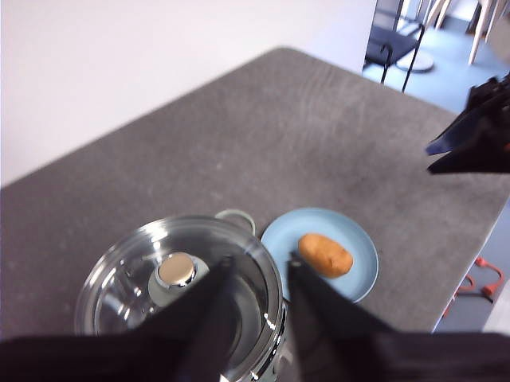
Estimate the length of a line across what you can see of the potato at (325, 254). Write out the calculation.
Real span ≈ 8.6 cm
Endpoints: (306, 235), (344, 273)
Span in the image = √((344 − 306)² + (273 − 235)²) = 54 px
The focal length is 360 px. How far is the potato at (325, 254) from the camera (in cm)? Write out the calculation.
Distance = focal length × real span ÷ span in the image = 360 × 8.6 ÷ 54 = 57.3 cm
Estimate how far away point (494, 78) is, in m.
0.341
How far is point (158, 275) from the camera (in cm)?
40.1
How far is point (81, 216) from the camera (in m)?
0.697
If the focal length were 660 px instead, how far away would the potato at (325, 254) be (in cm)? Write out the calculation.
Distance = focal length × real span ÷ span in the image = 660 × 8.6 ÷ 54 = 105.1 cm
